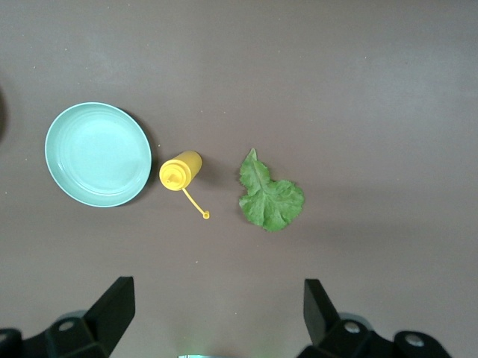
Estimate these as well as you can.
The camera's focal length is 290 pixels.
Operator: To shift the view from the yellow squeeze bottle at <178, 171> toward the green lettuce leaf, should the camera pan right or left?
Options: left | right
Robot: right
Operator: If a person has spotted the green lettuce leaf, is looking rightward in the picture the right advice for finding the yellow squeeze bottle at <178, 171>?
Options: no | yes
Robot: no
